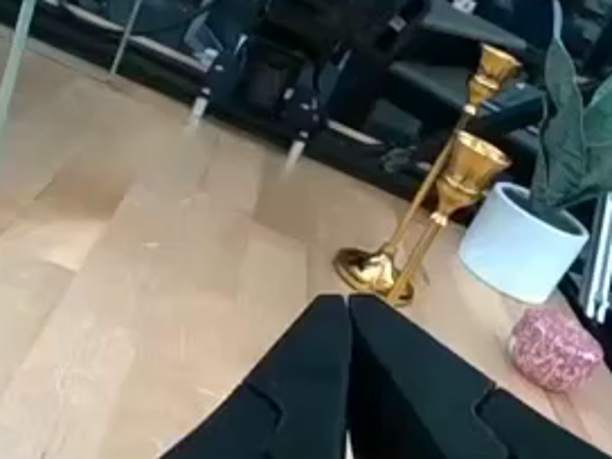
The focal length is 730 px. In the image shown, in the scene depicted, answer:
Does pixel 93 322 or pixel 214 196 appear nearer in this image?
pixel 93 322

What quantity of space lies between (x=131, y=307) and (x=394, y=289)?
0.741 ft

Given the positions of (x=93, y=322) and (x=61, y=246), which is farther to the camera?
(x=61, y=246)

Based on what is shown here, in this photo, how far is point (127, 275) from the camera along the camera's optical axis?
16.53 inches

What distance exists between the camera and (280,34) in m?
0.704

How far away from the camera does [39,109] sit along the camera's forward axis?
56.5cm

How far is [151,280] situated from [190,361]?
0.230ft

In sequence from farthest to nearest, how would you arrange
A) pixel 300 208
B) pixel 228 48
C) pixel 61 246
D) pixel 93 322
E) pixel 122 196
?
pixel 228 48
pixel 300 208
pixel 122 196
pixel 61 246
pixel 93 322

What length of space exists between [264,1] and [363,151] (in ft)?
0.610

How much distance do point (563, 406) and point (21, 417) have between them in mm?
382

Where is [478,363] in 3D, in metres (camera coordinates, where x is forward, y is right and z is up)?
(0.526, 0.121, -0.094)

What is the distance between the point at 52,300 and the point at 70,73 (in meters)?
0.357

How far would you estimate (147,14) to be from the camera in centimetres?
79.8

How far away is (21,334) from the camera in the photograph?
1.114 ft

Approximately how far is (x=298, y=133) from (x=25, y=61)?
268 mm

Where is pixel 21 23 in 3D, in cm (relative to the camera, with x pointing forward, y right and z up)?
(37.4, -15.1, 10.9)

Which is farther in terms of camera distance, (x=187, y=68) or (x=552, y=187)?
(x=187, y=68)

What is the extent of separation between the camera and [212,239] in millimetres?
506

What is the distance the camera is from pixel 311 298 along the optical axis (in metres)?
0.498

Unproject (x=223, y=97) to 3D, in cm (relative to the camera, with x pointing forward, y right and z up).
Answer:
(72.6, -8.4, 13.3)

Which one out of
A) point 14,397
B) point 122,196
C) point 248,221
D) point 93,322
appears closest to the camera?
point 14,397

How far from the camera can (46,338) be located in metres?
0.344

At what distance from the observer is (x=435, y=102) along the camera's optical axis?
1083mm
